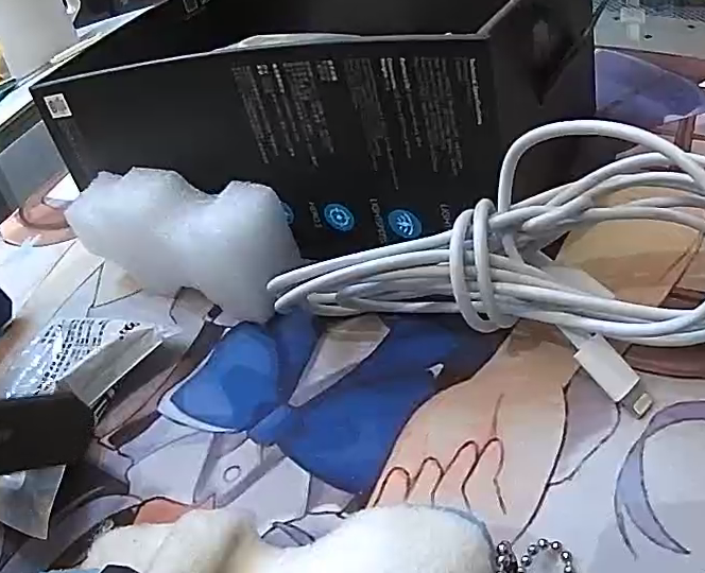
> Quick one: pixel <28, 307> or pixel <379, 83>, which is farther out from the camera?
pixel <28, 307>
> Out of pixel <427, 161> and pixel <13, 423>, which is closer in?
pixel <13, 423>
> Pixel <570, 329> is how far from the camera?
141 mm
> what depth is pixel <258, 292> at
184 mm
